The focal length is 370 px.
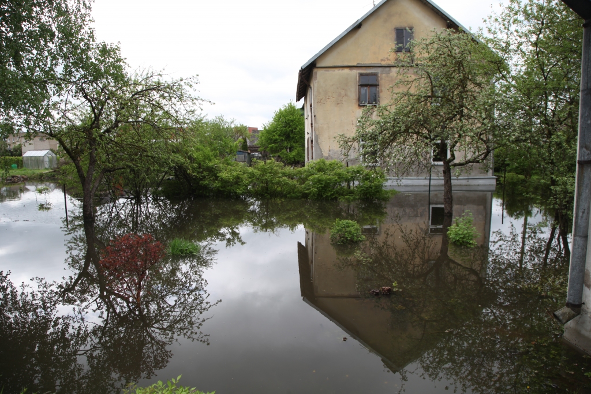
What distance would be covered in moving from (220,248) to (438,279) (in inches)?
209

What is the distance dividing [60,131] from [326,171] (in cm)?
1105

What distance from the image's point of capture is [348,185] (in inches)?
711

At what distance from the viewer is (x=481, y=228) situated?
35.9 ft

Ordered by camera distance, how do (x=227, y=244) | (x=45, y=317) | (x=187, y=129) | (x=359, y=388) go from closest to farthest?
1. (x=359, y=388)
2. (x=45, y=317)
3. (x=227, y=244)
4. (x=187, y=129)

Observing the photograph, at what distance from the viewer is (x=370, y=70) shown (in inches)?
844

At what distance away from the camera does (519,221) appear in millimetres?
12219

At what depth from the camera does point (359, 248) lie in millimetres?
9125

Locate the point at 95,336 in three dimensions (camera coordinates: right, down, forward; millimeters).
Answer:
(-2729, 1906, 5027)

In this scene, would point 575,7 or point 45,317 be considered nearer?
point 575,7

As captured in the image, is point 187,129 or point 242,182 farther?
point 242,182

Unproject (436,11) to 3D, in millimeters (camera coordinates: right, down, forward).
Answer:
(7869, -10331, 20547)

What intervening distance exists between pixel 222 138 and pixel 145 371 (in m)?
45.7

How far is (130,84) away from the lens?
39.3 feet

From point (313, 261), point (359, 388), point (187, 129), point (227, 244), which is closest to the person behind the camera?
point (359, 388)

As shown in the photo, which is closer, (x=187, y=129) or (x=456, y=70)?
(x=456, y=70)

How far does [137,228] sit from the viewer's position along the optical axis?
12188mm

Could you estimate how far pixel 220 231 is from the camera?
1167 centimetres

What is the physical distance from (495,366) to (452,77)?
28.9 ft

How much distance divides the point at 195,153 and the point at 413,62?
1115 centimetres

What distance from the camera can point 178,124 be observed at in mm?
13156

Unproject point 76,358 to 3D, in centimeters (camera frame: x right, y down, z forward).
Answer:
(-268, 198, 451)

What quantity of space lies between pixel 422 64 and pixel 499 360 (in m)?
9.00
